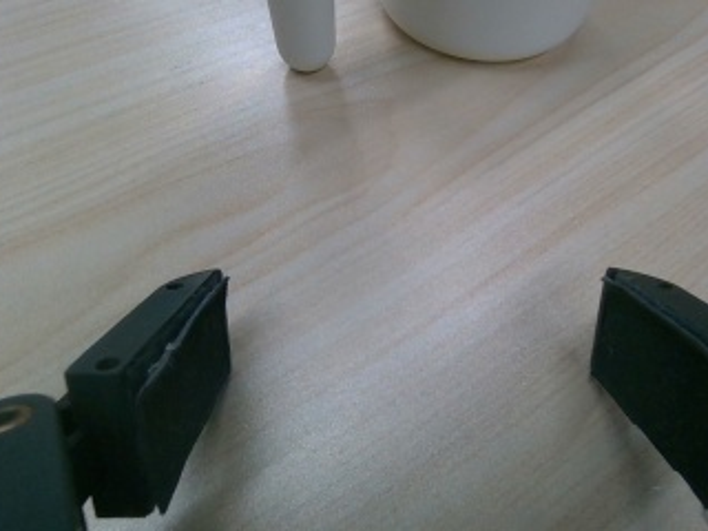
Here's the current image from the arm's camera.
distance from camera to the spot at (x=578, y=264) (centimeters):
12.0
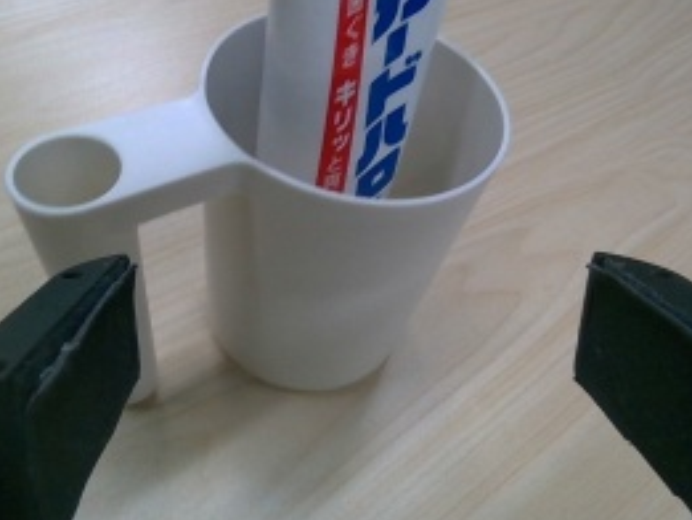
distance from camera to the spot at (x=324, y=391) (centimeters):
19.5
